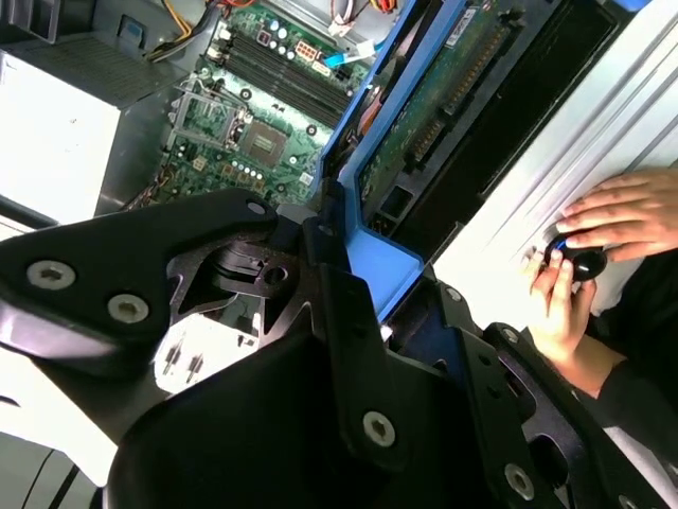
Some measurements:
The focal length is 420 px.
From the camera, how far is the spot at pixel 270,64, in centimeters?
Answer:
About 40.0 cm
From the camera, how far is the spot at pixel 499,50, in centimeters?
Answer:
About 10.8 cm
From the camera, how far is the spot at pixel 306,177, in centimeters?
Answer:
About 46.6 cm
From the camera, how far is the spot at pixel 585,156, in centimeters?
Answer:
About 46.4 cm
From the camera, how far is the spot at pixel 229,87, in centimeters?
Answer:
About 41.7 cm
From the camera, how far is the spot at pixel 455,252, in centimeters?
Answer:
About 53.4 cm
